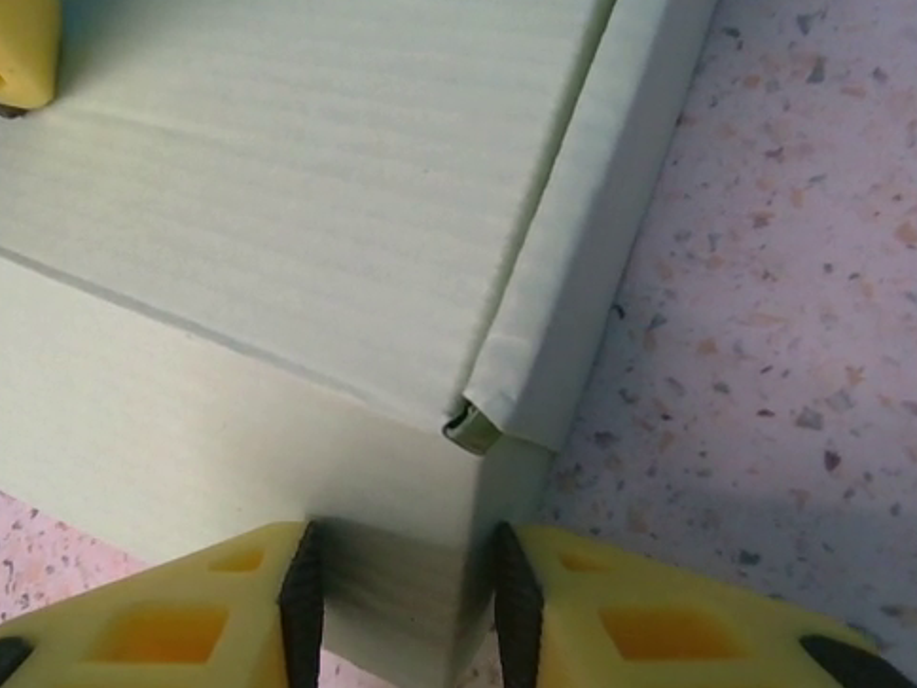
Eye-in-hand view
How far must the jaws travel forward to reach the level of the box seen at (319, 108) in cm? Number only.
3.0
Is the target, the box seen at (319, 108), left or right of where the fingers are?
left
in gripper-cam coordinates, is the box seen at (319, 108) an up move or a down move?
up
